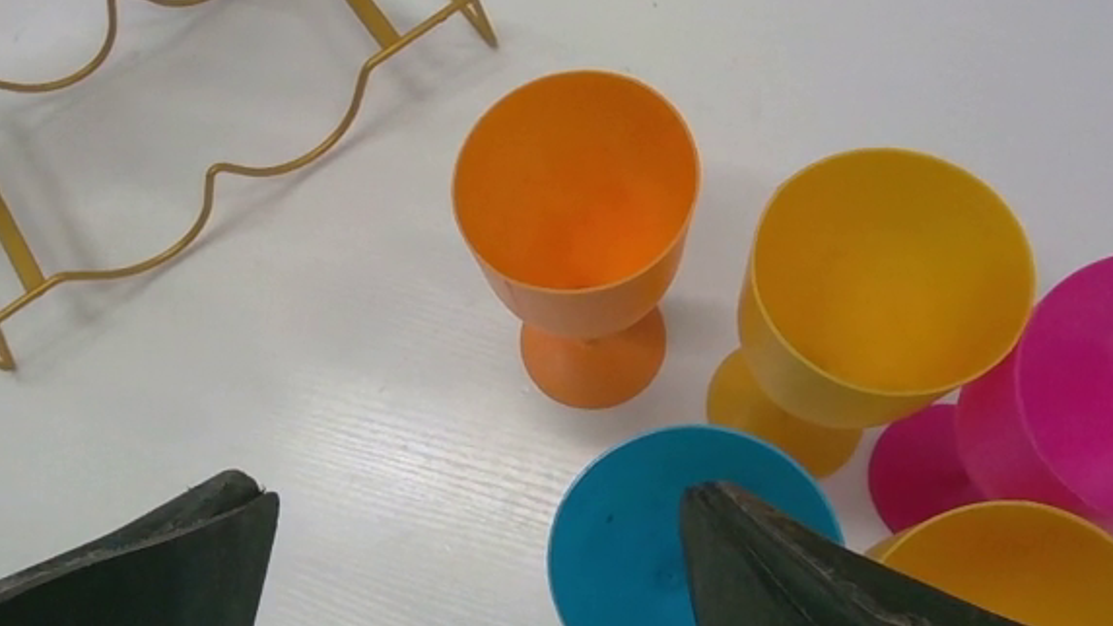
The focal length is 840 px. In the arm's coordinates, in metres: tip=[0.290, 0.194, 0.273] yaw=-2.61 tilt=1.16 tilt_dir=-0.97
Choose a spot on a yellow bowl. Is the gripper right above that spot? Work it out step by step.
Yellow bowl: pixel (1016, 556)
Where the gripper would land: (568, 585)
Error right in the image ≈ 0.144 m
Error up in the image ≈ -0.001 m
Image right, in the arm's axes = (cos(yaw), sin(yaw)) = (cos(-2.61), sin(-2.61)) = (-0.862, -0.507)
Image up, in the arm's axes = (-sin(yaw), cos(yaw)) = (0.507, -0.862)
Move = error right × image right + error up × image up = 0.144 × (-0.862, -0.507) + (-0.001) × (0.507, -0.862) = (-0.125, -0.072) m
New position = tip + move = (0.290, 0.194) + (-0.125, -0.072) = (0.165, 0.122) m
Distance to move = √((-0.125)² + (-0.072)²) = 0.144 m
Lined up (within 0.02 m)? 0.144 ≥ 0.02, so no
